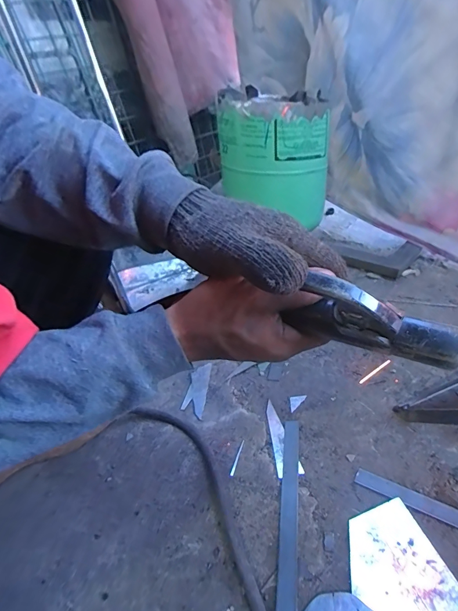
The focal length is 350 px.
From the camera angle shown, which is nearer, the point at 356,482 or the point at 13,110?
the point at 13,110

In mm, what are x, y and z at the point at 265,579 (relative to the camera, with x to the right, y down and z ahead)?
(40, 324, 343)

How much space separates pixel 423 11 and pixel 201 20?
2.190 feet

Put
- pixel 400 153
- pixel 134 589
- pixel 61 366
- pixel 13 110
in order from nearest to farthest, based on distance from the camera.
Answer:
1. pixel 61 366
2. pixel 13 110
3. pixel 134 589
4. pixel 400 153

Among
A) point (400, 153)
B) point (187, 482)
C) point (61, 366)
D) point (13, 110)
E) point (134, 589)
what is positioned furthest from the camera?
point (400, 153)

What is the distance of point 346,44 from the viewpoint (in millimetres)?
983

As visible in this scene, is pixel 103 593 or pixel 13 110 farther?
pixel 103 593

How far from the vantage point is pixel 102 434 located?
592mm

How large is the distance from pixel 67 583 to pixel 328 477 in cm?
35.7

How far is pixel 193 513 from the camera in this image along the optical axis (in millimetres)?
437

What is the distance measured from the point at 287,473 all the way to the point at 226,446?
0.112 metres

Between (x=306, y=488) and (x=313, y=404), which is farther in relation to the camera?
(x=313, y=404)

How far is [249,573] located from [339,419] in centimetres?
27.0

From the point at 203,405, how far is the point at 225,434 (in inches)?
3.22

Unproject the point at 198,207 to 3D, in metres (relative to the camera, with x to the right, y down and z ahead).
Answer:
(-0.016, -0.061, 0.272)

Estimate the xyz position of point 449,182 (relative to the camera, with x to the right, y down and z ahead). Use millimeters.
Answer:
(577, -304, 900)

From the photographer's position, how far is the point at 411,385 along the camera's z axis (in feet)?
1.829

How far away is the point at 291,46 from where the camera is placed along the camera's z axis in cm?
115.1

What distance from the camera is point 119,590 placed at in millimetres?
375

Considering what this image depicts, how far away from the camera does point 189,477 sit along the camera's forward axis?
487 mm

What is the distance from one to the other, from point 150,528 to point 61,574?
0.113m

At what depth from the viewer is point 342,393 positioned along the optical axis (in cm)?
57.1

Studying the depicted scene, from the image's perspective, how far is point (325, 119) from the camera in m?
0.785
